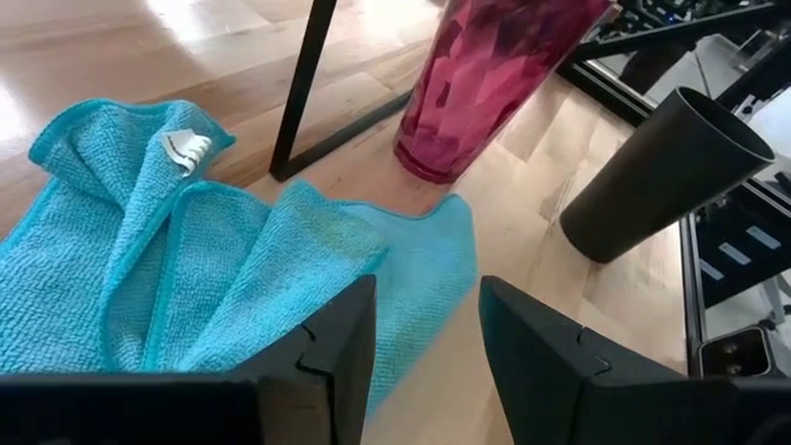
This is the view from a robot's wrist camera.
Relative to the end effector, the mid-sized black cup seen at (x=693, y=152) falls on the right.
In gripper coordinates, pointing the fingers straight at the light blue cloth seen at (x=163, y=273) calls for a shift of 11.0 centimeters left and 2.2 centimeters down.
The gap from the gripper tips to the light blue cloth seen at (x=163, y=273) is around 12.5 centimeters.
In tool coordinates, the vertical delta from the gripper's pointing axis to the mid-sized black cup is 1.3 centimeters up.
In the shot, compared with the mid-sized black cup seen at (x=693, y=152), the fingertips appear lower.
